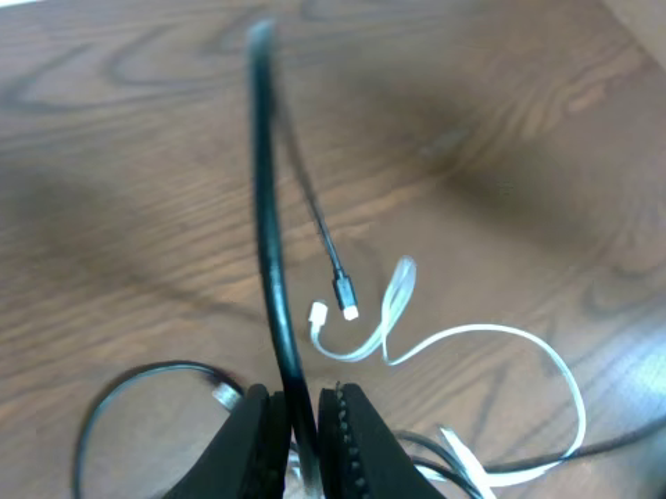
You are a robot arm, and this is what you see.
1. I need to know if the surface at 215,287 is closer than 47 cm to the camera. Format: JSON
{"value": true}
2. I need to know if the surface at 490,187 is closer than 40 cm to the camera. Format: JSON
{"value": false}
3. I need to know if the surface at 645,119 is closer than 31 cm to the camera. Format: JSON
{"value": false}
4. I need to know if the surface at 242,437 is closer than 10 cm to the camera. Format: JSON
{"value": true}
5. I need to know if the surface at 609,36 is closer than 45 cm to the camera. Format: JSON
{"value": false}
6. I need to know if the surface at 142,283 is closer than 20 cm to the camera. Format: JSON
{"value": false}
